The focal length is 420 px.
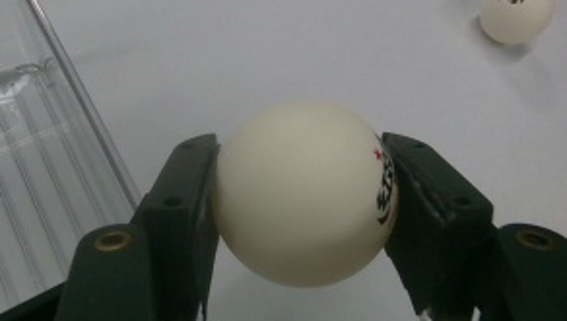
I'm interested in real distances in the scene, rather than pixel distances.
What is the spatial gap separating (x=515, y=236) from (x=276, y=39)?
19.0 cm

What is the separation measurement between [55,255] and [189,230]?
0.402 ft

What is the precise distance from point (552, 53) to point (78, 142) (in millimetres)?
299

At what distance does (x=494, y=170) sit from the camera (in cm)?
23.6

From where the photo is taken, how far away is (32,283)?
0.520 feet

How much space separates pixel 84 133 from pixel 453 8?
24.4 cm

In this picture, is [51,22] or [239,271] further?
[51,22]

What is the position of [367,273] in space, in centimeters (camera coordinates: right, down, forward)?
(3.8, 5.1, 19.5)

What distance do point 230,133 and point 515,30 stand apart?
185 mm

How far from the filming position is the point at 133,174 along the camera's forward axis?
0.611 ft

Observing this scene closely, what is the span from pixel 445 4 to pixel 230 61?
0.159m

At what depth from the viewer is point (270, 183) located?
0.065m

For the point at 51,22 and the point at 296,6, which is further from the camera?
the point at 296,6

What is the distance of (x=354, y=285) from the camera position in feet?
0.627

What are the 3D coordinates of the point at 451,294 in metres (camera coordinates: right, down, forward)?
(0.029, 0.023, 0.076)

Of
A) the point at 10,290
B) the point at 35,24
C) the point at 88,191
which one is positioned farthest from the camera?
the point at 35,24

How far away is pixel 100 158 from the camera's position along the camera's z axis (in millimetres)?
186

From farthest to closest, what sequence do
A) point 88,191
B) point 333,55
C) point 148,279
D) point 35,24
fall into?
point 333,55
point 35,24
point 88,191
point 148,279

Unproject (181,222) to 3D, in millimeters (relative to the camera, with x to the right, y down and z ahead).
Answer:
(-17, 10, 70)

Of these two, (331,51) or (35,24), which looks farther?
(331,51)

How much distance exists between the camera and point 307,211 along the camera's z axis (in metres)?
0.064

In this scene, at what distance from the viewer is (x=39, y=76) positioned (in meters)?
0.193

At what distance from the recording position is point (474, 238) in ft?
0.233
